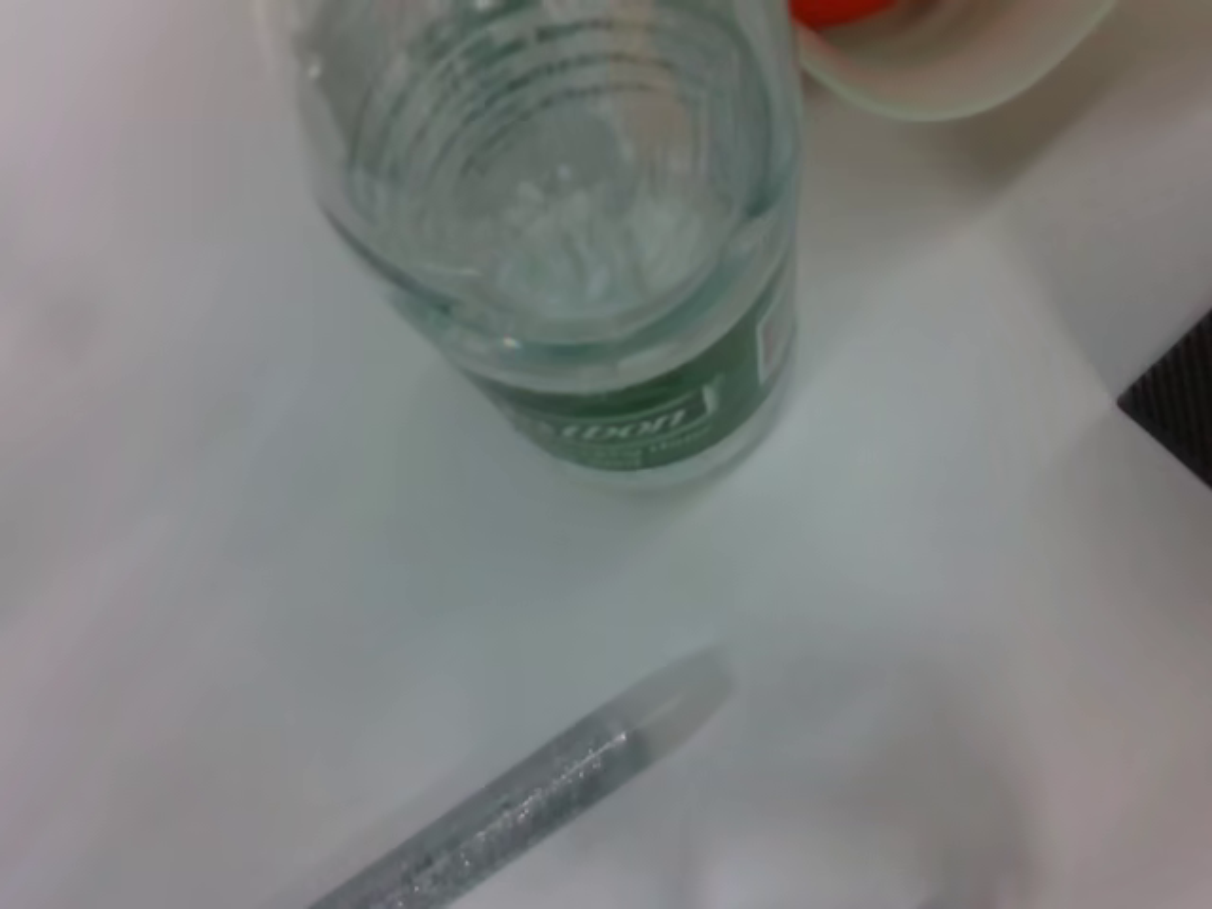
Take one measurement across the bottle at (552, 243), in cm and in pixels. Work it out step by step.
Real size ≈ 5.7 cm
Edges: (349, 243), (794, 243)
Size in the image = 794 - 349 = 445 px
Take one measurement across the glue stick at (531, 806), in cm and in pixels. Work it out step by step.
Real size ≈ 1.4 cm
Edges: (507, 771), (550, 833)
Size in the image = √((550 - 507)² + (833 - 771)²) = 75 px
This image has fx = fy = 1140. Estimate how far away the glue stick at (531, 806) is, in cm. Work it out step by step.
Distance from the camera = focal length × real size / size in the image = 1140 × 1.4 / 75 = 21.3 cm
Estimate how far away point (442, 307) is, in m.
0.134
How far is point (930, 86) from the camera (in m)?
0.197
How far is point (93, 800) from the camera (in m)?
0.235
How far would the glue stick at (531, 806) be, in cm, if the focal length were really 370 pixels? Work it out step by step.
Distance from the camera = focal length × real size / size in the image = 370 × 1.4 / 75 = 6.9 cm
